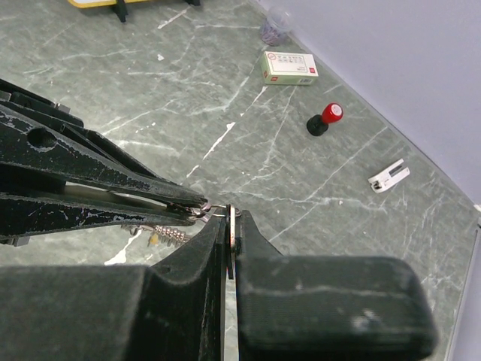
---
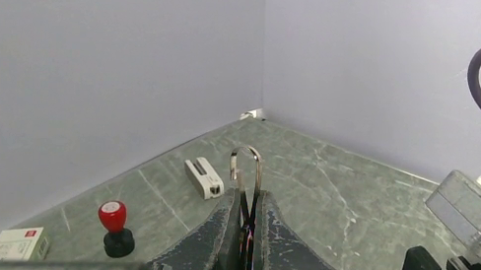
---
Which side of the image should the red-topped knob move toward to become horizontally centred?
Right
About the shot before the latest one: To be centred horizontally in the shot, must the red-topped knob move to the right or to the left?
Left
